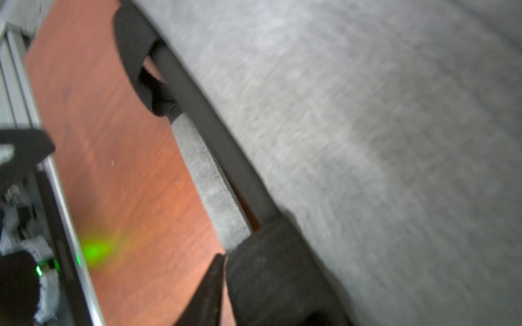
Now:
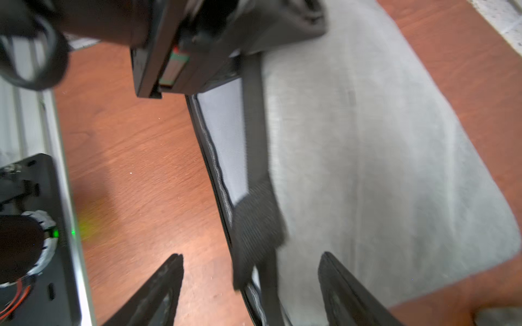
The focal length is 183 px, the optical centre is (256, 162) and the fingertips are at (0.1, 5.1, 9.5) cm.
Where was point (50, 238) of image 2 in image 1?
[44, 273]
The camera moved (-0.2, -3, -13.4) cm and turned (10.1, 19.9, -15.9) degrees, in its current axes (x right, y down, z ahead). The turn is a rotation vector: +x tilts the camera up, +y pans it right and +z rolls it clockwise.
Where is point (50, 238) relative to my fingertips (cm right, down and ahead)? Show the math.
Match in image 1: (44, 273)
Lens distortion: small
Corrected for the turn = (44, 273) rotated by (-10.1, -19.9, 15.9) degrees = (-396, 310)
Disparity in x = -396 - 50 = -446 px
Pixels from centre = -396 - 256 = -652 px
Depth = (focal length × move right - pixels from centre × move ahead) / disparity = (183 × (-0.2) - (-652) × (-13.4)) / (-446) = (-36.6 - 8736.8) / (-446) = -8773.4 / (-446) = 19.7 cm
Right of the camera ≈ -22.2 cm
Down from the camera ≈ 7.7 cm
From the fingertips = (right, down, depth) - fingertips = (-22.2, 7.7, 19.7) - (0.1, 5.1, 9.5) = (-22.3, 2.6, 10.2) cm
Between the fingers? no
